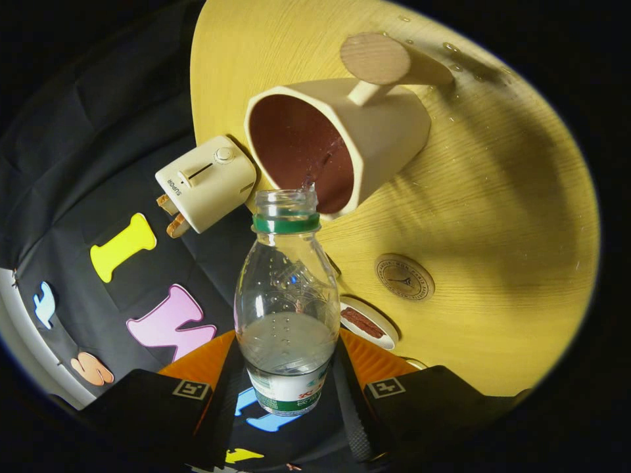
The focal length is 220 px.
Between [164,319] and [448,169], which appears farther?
[164,319]

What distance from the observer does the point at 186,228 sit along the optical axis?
39.2 cm

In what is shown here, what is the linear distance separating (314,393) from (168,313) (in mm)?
625

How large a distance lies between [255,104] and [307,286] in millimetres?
102

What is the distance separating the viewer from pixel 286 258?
3.63 inches

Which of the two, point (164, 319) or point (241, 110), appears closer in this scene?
point (241, 110)

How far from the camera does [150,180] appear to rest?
24.48 inches

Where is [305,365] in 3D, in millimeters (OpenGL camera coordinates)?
(-3, -77, -94)

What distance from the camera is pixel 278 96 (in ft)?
0.239

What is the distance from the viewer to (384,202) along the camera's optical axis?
21.3 centimetres

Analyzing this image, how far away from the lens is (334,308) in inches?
4.03

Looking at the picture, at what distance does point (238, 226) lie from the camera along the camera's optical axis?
648 mm

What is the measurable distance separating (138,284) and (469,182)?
817 mm

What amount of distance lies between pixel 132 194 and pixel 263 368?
0.871m

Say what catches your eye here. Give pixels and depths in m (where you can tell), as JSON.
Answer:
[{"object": "yellow table", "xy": [495, 263]}, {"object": "cream cup", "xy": [384, 134]}, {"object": "clear bottle", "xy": [286, 309]}, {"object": "round coaster", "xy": [404, 277], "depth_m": 0.266}]

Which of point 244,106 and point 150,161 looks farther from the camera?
point 150,161

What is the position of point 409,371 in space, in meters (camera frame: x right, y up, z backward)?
(0.049, -0.074, -0.077)

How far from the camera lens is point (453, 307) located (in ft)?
0.739
